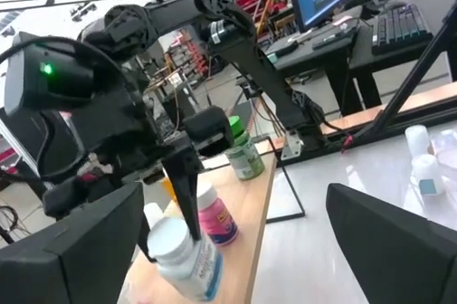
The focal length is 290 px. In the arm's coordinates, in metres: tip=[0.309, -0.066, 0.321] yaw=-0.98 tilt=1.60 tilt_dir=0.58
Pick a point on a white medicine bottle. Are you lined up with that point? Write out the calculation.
White medicine bottle: at (190, 261)
Going straight down, the gripper lands: below the picture
Gap right in the picture ≈ -0.074 m
Gap up in the picture ≈ 0.111 m
Picture right, in the arm's axes = (cos(yaw), sin(yaw)) = (cos(-0.98), sin(-0.98)) = (0.557, -0.830)
Picture up, in the arm's axes = (-sin(yaw), cos(yaw)) = (0.830, 0.557)
Move = gap right · picture right + gap up · picture up = -0.074 · (0.557, -0.830) + 0.111 · (0.830, 0.557) = (0.051, 0.123) m
Goal = tip + move = (0.309, -0.066) + (0.051, 0.123) = (0.360, 0.057) m
Length of the move = √(0.051² + 0.123²) = 0.133 m
Lined up (within 0.02 m)? 0.133 ≥ 0.02, so no
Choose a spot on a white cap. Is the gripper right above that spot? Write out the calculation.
White cap: at (205, 190)
Going straight down, the gripper lands: below the picture
Gap right in the picture ≈ -0.055 m
Gap up in the picture ≈ 0.208 m
Picture right, in the arm's axes = (cos(yaw), sin(yaw)) = (cos(-0.98), sin(-0.98)) = (0.557, -0.830)
Picture up, in the arm's axes = (-sin(yaw), cos(yaw)) = (0.830, 0.557)
Move = gap right · picture right + gap up · picture up = -0.055 · (0.557, -0.830) + 0.208 · (0.830, 0.557) = (0.142, 0.162) m
Goal = tip + move = (0.309, -0.066) + (0.142, 0.162) = (0.451, 0.096) m
Length of the move = √(0.142² + 0.162²) = 0.215 m
Lined up (within 0.02 m)? 0.215 ≥ 0.02, so no
